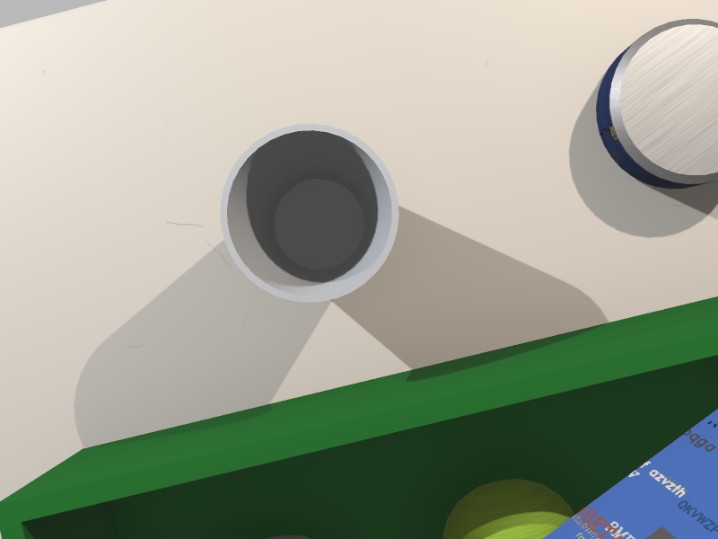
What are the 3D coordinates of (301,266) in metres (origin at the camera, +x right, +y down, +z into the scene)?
(-0.031, -0.002, 0.489)

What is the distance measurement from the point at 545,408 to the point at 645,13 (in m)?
0.22

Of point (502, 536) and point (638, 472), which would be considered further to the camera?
point (502, 536)

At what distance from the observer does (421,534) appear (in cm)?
49.2

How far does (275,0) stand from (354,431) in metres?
0.25

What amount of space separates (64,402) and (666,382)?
0.33m

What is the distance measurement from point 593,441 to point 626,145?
16.0 cm

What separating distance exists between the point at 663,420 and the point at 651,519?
14.0cm

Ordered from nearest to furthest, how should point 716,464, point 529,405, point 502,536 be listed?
point 716,464 < point 502,536 < point 529,405

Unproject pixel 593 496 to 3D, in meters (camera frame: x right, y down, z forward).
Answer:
(0.128, 0.123, 0.492)

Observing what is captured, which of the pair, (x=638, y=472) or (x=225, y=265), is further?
(x=225, y=265)

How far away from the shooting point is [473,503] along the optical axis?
446mm

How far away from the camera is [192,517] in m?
0.49

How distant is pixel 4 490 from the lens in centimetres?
49.5

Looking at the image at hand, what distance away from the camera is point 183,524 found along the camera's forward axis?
0.49 m

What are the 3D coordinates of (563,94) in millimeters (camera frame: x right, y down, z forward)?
(112, -96, 495)

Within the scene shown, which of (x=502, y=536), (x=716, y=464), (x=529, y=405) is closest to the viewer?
(x=716, y=464)

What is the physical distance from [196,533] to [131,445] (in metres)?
0.07

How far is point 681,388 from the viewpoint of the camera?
1.613ft

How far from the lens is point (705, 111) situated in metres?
0.46

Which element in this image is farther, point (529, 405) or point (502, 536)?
point (529, 405)

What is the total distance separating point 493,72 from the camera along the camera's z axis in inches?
19.50

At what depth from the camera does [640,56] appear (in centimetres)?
46.0
